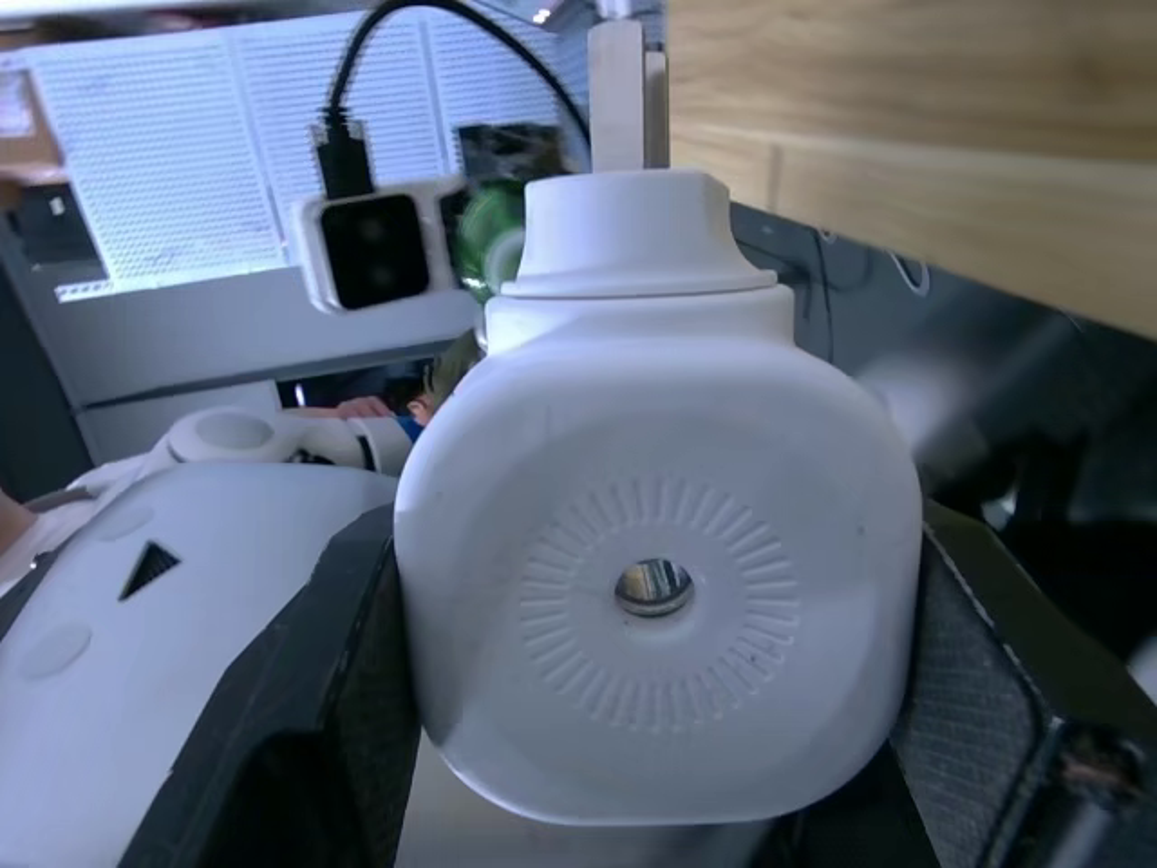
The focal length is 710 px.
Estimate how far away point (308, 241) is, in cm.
25.6
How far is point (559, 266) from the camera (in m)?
0.077
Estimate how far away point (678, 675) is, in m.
0.080
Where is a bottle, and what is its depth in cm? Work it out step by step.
Position in the image: (657, 514)
Edge pixels: (658, 172), (658, 823)
Size in pixels = 823 - 172 = 651 px
True size ~ 7.3 cm
Depth = focal length * true size / size in pixels = 710 * 7.3 / 651 = 8.0 cm
